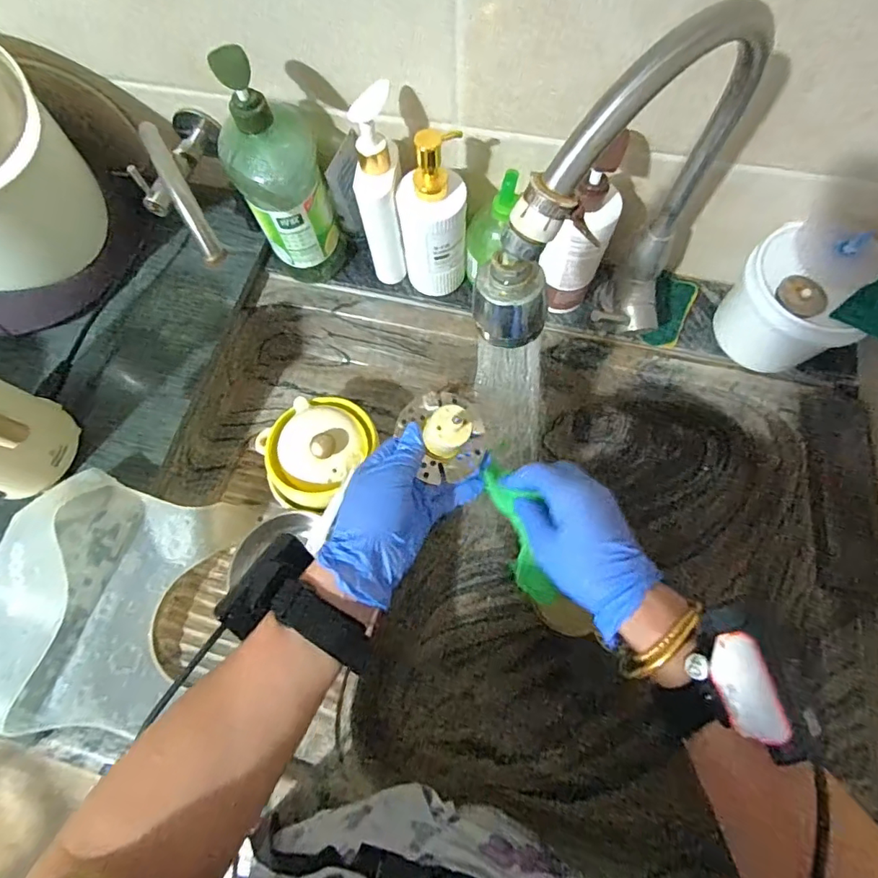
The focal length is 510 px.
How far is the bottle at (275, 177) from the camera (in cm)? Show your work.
Edge pixels: (211, 51), (336, 271)
Real size ~ 27.5 cm
Size in pixels = sqrt((336 - 211)**2 + (271 - 51)**2) = 253 px
Distance from the camera = focal length * real size / size in pixels = 510 * 27.5 / 253 = 55.4 cm
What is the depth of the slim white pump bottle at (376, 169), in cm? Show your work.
Edge pixels: (368, 87), (386, 285)
Real size ~ 21.9 cm
Size in pixels = sqrt((386 - 368)**2 + (285 - 87)**2) = 199 px
Distance from the camera = focal length * real size / size in pixels = 510 * 21.9 / 199 = 56.1 cm
